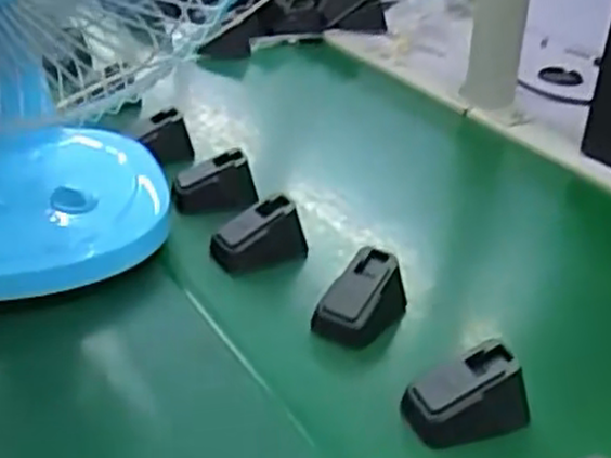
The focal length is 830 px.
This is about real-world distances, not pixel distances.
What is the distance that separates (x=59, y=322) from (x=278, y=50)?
1.879ft

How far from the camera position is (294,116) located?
1.02 metres

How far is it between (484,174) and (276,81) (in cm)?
27.9

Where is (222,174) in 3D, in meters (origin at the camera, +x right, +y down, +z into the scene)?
(-0.068, -0.044, 0.681)

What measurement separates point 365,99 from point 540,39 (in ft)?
0.90

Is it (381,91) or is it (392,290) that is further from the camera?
(381,91)

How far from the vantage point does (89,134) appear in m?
0.70

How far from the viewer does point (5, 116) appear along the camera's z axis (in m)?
0.52

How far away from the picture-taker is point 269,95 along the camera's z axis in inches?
39.89

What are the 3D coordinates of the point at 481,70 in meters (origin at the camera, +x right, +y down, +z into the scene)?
(0.195, -0.175, 0.922)

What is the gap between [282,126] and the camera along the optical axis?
1024 mm

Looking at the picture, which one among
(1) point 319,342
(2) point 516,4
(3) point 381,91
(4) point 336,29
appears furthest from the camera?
(4) point 336,29

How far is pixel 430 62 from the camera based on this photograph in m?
1.02

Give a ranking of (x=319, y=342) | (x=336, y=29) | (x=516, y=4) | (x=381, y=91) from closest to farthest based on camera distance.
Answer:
(x=319, y=342) → (x=516, y=4) → (x=381, y=91) → (x=336, y=29)

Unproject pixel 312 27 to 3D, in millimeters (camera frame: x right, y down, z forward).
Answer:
(9, -264, 1087)

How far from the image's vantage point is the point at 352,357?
1.804 ft

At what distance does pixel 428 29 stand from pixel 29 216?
27.24 inches

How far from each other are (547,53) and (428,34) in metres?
0.16

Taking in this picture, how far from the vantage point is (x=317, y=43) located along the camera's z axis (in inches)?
41.57

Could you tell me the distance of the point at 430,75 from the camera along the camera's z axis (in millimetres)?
1001

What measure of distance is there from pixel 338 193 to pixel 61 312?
0.53 metres

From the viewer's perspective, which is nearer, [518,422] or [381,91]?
[518,422]

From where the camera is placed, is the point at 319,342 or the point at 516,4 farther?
the point at 516,4
